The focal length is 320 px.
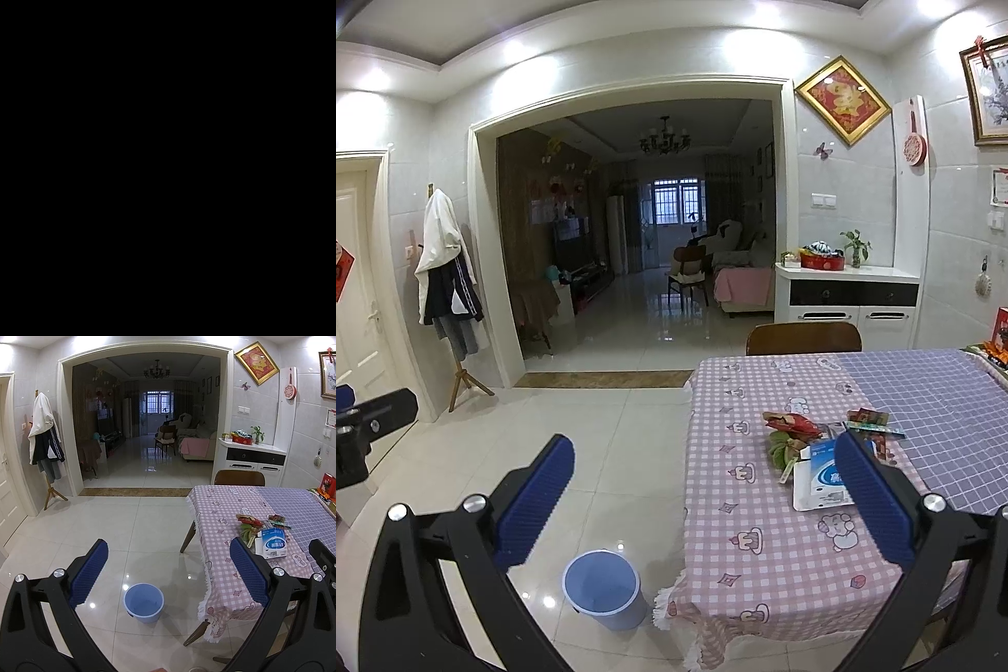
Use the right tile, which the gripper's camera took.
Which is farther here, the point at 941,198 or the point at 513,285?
the point at 513,285

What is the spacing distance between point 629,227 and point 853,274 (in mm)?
5343

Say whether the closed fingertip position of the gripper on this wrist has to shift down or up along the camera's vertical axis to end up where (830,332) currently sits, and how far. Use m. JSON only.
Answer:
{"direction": "up", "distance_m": 0.056}

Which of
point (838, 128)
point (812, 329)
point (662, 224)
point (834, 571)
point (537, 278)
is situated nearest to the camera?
point (834, 571)

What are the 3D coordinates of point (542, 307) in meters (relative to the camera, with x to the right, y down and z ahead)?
(-1.258, -0.280, 2.887)

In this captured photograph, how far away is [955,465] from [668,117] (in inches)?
186.24

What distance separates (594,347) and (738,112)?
3.530 meters

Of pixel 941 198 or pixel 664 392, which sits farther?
pixel 664 392

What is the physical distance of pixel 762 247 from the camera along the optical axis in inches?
191.14

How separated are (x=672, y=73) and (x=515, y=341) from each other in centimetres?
238.9

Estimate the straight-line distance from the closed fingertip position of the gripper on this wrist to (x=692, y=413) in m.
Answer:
0.660

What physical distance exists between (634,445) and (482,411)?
133.7 centimetres

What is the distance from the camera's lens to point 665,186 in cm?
583.9

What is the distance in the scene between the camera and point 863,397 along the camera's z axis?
741mm

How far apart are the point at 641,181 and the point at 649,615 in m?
6.511

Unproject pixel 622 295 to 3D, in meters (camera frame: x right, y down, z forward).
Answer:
(-0.793, -0.647, 5.027)

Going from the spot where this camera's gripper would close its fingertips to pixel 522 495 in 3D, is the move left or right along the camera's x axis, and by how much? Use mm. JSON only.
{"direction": "left", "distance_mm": 61}

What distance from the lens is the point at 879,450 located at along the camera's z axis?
0.527m

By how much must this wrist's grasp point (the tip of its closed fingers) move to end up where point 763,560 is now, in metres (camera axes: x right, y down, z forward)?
(0.116, 0.298, 0.249)

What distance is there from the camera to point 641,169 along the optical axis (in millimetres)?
5765

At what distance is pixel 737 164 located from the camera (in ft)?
18.194

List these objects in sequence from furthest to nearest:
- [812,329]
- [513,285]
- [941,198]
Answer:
[513,285] > [941,198] > [812,329]

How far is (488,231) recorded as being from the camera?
2.105 metres

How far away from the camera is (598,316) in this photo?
160.39 inches

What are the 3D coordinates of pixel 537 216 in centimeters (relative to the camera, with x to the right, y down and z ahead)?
(-170.8, -150.1, 356.7)

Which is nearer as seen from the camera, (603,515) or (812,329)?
(812,329)

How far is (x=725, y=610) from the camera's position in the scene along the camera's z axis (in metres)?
0.306
